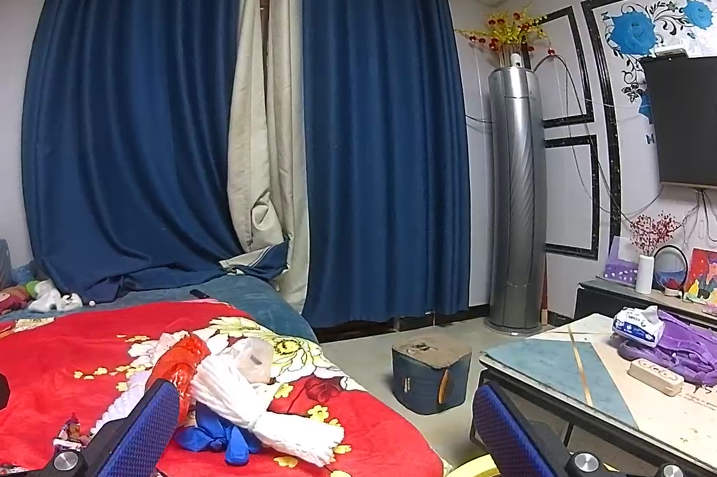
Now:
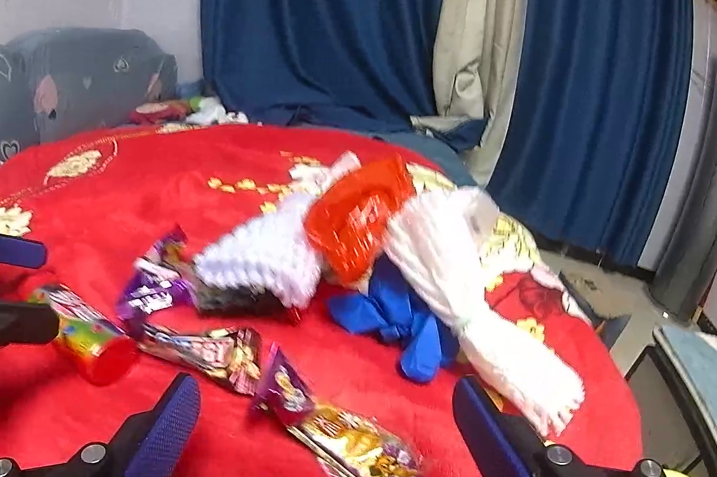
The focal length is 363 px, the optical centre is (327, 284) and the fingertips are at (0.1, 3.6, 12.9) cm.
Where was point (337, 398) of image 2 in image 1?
out of view
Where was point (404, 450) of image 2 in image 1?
out of view
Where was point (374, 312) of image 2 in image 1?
[203, 435]
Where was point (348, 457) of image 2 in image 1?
out of view
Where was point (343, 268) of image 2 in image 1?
[176, 415]
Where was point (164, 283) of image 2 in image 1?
[76, 450]
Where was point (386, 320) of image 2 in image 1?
[211, 437]
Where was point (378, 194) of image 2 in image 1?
[180, 367]
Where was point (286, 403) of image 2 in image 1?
out of view
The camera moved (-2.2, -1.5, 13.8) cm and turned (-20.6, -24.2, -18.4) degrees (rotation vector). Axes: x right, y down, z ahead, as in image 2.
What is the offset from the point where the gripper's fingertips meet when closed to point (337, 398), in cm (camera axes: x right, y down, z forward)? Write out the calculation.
In image 1: out of view, so can't triangulate
Estimated depth ≈ 16.1 cm
Right of the camera ≈ 0.5 cm
Down from the camera ≈ 5.2 cm
From the fingertips = (right, down, depth) − fingertips = (0.5, 5.2, 16.1) − (0.1, 3.6, 12.9) = (0.4, 1.6, 3.2) cm
Is that point where the fingertips would close? no
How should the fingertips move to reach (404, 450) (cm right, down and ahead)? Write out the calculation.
In image 1: out of view, so can't triangulate
Estimated depth ≈ 13.7 cm
Right of the camera ≈ 3.2 cm
Down from the camera ≈ 6.9 cm
From the fingertips = (right, down, depth) − fingertips = (3.2, 6.9, 13.7) − (0.1, 3.6, 12.9) = (3.1, 3.3, 0.8) cm
Is that point where the fingertips would close? no
